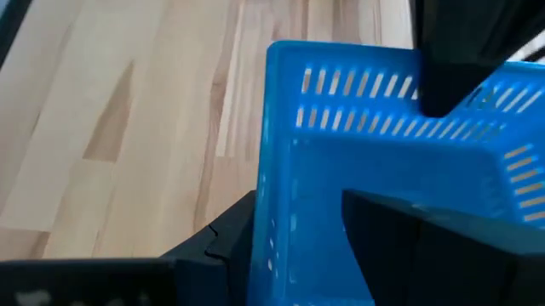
[request] By how much should the gripper move forward to bring its tips level with the blue basket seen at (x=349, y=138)?
(a) 16.5 cm (b) 7.5 cm (c) 3.4 cm
[reply] b
[request] Give the lateral move that would center the gripper on the blue basket.
(a) 3.5 cm to the left (b) 3.5 cm to the right
[reply] b
